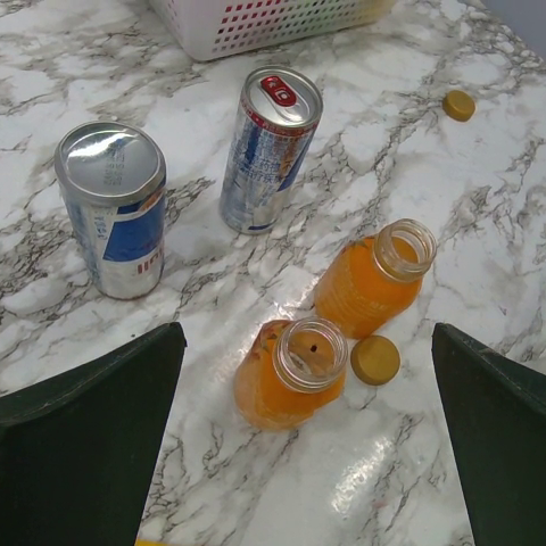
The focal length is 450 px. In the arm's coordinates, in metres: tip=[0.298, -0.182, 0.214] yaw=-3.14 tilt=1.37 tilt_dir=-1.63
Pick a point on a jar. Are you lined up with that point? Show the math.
Jar: pixel (371, 283)
Where the gripper would land if it went straight down: (234, 430)
Error right in the picture ≈ 0.073 m
Error up in the picture ≈ 0.084 m
Picture right, in the arm's axes = (cos(yaw), sin(yaw)) = (cos(-3.14), sin(-3.14)) = (-1.000, -0.002)
Picture up, in the arm's axes = (-sin(yaw), cos(yaw)) = (0.002, -1.000)
Move = error right × picture right + error up × picture up = 0.073 × (-1.000, -0.002) + 0.084 × (0.002, -1.000) = (-0.073, -0.084) m
Target = tip + move = (0.298, -0.182) + (-0.073, -0.084) = (0.225, -0.266) m
Distance to move = √((-0.073)² + (-0.084)²) = 0.111 m
Lined up (within 0.02 m)? 0.111 ≥ 0.02, so no
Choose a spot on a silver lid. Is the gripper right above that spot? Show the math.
Silver lid: pixel (108, 164)
Where the gripper would land if it went straight down: (234, 430)
Error right in the picture ≈ -0.089 m
Error up in the picture ≈ 0.100 m
Picture right, in the arm's axes = (cos(yaw), sin(yaw)) = (cos(-3.14), sin(-3.14)) = (-1.000, -0.002)
Picture up, in the arm's axes = (-sin(yaw), cos(yaw)) = (0.002, -1.000)
Move = error right × picture right + error up × picture up = -0.089 × (-1.000, -0.002) + 0.100 × (0.002, -1.000) = (0.089, -0.100) m
Target = tip + move = (0.298, -0.182) + (0.089, -0.100) = (0.387, -0.282) m
Distance to move = √(0.089² + (-0.100)²) = 0.134 m
Lined up (within 0.02 m)? 0.134 ≥ 0.02, so no
